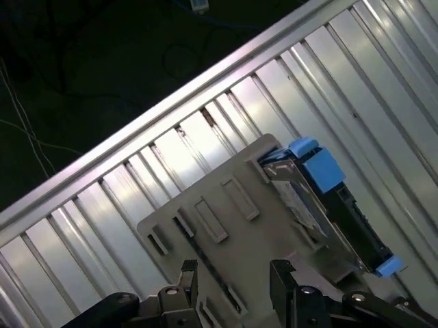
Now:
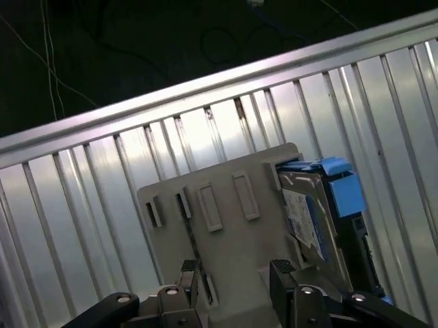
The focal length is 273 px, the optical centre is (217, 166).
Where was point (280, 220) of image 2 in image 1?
[280, 210]
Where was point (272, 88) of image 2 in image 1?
[232, 88]
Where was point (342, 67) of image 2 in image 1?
[292, 48]
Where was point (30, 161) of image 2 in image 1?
[27, 231]
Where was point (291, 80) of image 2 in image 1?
[248, 75]
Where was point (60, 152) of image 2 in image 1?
[52, 212]
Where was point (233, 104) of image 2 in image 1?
[200, 115]
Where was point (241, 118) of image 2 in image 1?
[212, 126]
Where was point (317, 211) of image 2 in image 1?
[302, 193]
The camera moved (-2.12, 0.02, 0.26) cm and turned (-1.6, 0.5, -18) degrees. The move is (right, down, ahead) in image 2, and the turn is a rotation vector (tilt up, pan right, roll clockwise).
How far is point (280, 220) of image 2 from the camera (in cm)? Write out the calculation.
In image 1: (280, 210)
Lens distortion: small
With the camera's turn undone = (280, 210) rotated by (1.6, -0.5, 18) degrees = (262, 219)
Disparity in x = 262 - 280 = -18 px
Pixels from centre = 262 - 217 = 45 px
Depth = (focal length * move right - pixels from centre * move ahead) / disparity = (273 * (-2.12) - 45 * 0.26) / (-18) = (-578.76 - 11.7) / (-18) = -590.46 / (-18) = 32.8 cm
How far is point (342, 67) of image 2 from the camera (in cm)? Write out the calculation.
In image 1: (292, 48)
Lens distortion: small
With the camera's turn undone = (292, 48) rotated by (1.6, -0.5, 18) degrees = (325, 68)
Disparity in x = 325 - 342 = -17 px
Pixels from centre = 325 - 217 = 108 px
Depth = (focal length * move right - pixels from centre * move ahead) / disparity = (273 * (-2.12) - 108 * 0.26) / (-17) = (-578.76 - 28.08) / (-17) = -606.84 / (-17) = 35.7 cm
